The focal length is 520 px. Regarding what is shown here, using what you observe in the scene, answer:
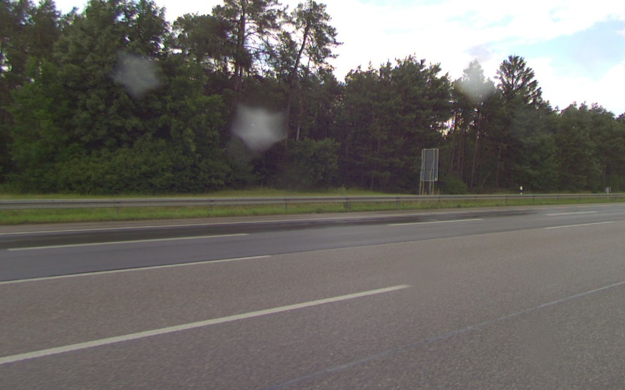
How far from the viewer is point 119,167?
2987 centimetres

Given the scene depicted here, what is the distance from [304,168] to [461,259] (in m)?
30.4

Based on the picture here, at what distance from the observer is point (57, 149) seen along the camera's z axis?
100 feet

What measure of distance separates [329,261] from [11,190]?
27.1 m

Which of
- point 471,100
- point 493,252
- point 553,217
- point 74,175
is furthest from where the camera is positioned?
point 471,100

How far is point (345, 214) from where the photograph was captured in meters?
23.1

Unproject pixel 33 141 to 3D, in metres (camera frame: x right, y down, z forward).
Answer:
(-16.26, -3.01, 30.45)

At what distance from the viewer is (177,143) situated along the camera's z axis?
32.7 m

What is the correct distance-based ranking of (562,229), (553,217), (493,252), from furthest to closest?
1. (553,217)
2. (562,229)
3. (493,252)

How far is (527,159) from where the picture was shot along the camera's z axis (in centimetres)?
6116

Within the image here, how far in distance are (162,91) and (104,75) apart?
149 inches

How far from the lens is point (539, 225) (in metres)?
18.4

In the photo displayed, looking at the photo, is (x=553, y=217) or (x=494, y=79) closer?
(x=553, y=217)

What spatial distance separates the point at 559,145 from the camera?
6090 cm

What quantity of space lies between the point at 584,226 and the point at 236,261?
13573 mm

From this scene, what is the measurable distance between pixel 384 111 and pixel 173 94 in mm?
18838

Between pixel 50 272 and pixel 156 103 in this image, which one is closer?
pixel 50 272

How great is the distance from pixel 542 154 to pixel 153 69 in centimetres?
4749

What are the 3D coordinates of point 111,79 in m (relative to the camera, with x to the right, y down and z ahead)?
(-11.87, -6.58, 30.79)

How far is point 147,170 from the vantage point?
100 feet

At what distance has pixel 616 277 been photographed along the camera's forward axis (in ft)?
27.1

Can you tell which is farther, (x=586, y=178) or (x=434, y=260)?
(x=586, y=178)

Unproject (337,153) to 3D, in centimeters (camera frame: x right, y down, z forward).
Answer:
(225, -366, 4743)
